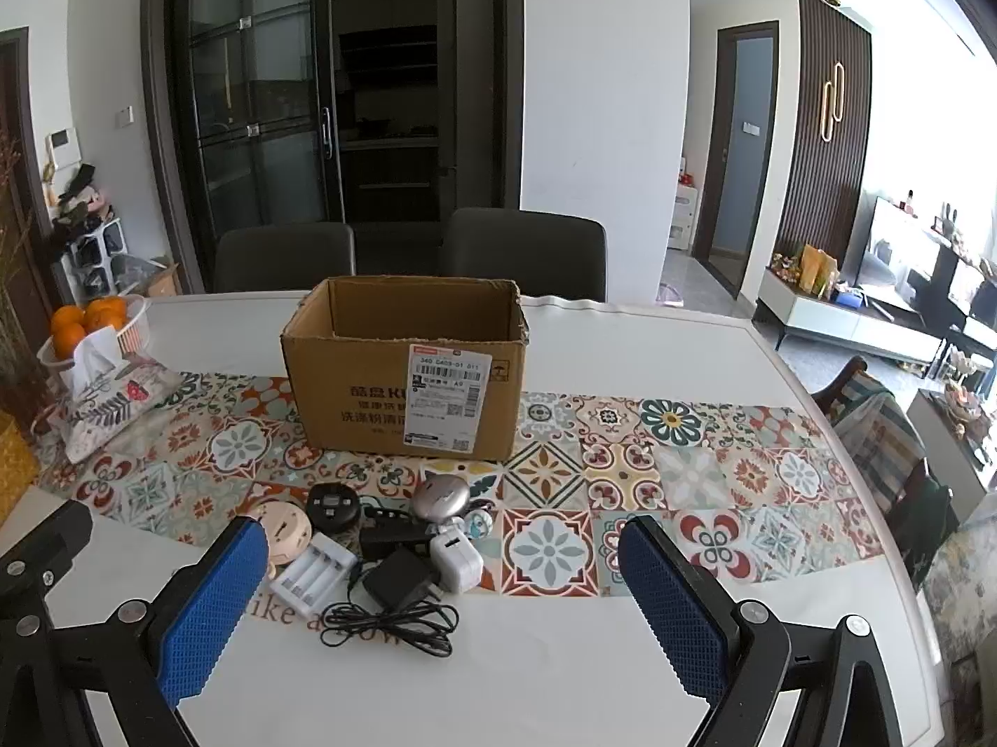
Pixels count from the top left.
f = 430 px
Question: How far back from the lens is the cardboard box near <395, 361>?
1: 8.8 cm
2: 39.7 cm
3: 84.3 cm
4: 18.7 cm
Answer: 2

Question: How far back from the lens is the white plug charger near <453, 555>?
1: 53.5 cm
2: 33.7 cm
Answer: 2

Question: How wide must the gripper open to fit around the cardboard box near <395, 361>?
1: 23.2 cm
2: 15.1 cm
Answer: 1

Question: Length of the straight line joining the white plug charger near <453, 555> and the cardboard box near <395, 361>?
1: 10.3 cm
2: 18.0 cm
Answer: 2

